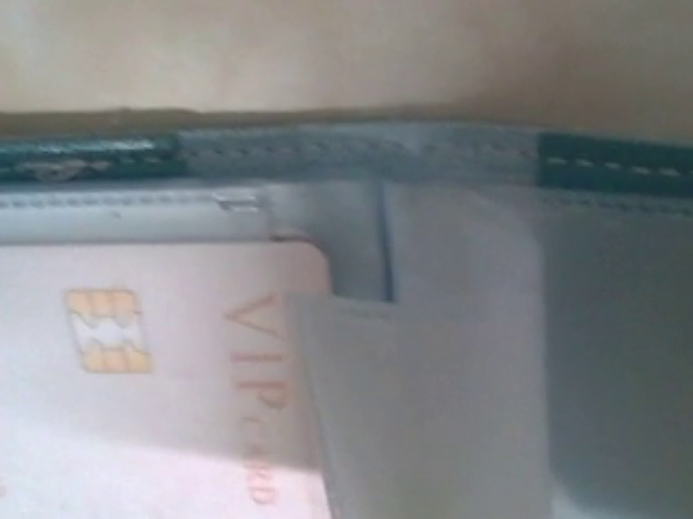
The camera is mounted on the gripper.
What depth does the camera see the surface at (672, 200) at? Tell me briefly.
Roughly 3.6in from the viewpoint.
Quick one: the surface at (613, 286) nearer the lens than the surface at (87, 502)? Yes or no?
Yes
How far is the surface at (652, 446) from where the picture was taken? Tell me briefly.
Its depth is about 4.0in.
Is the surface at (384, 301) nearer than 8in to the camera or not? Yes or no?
Yes
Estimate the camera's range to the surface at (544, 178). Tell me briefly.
Close to 3.7in.
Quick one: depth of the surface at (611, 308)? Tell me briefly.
Looks like 3.8in.
